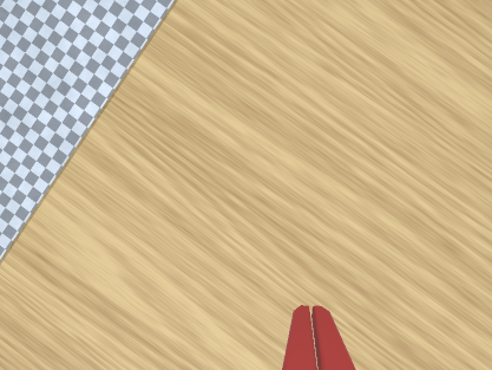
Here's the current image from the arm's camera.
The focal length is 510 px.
Question: What's the left-right separation from the fingertips to the surface at [484, 134]?
Answer: right: 68 mm

Question: What's the left-right separation from the fingertips to the surface at [393, 53]?
Answer: right: 37 mm

Question: What's the left-right separation from the fingertips to the surface at [471, 38]?
Answer: right: 64 mm

